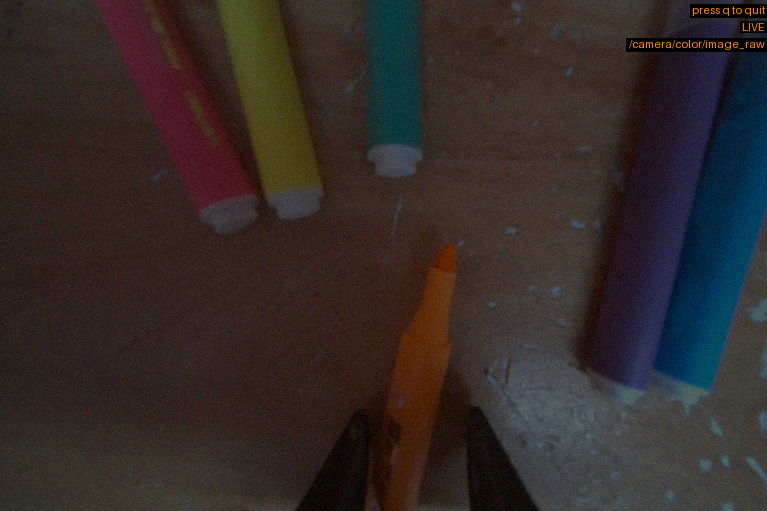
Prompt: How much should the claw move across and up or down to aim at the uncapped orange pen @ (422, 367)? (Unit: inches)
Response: right: 0.1, then up: 1.0

